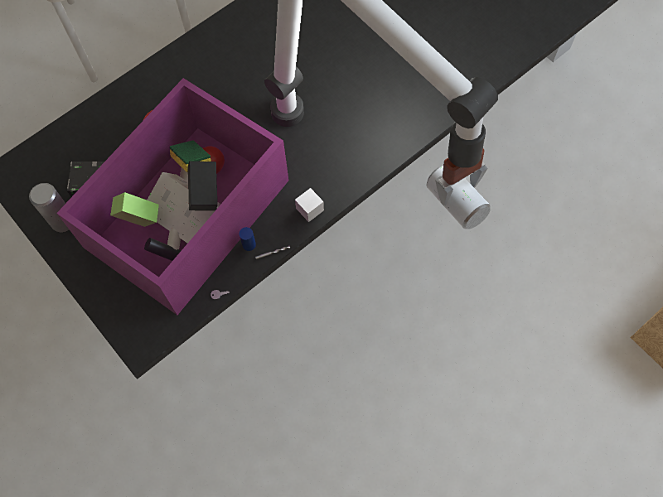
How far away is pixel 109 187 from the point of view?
5.276 ft

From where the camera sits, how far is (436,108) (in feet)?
5.911

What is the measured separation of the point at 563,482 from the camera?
91.47 inches

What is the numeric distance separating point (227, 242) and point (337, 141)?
353 mm

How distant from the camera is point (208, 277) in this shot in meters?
1.648

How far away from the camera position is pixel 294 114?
175.9 centimetres

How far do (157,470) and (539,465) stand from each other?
1.133 meters

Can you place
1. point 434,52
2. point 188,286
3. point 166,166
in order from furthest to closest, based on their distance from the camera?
point 166,166 → point 188,286 → point 434,52

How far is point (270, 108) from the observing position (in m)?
1.770

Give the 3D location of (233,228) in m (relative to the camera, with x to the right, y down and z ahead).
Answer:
(-0.200, -0.041, 1.612)

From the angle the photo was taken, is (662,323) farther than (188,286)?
Yes

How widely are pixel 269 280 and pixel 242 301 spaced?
11.2 centimetres

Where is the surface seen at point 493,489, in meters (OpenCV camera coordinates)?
(0.475, 0.708, 2.318)

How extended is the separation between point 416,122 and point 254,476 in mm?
1186

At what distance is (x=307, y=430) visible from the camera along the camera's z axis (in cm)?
239.3

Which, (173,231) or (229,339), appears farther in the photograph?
(229,339)

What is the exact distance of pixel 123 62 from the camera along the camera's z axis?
292.8 cm

